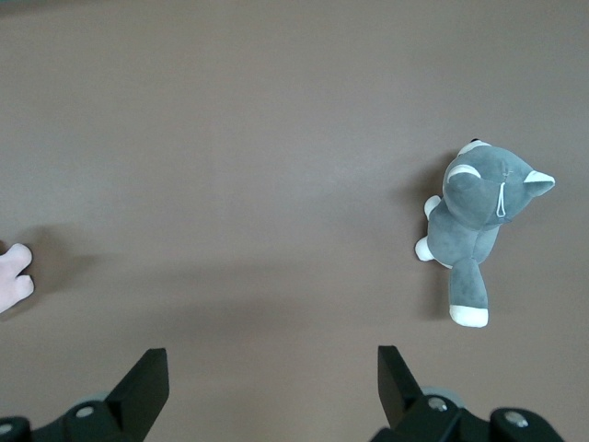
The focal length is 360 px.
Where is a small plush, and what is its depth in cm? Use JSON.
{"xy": [17, 287], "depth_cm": 59.2}
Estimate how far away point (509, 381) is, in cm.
62.8
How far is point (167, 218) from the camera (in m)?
0.618
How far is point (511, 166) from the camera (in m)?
0.465
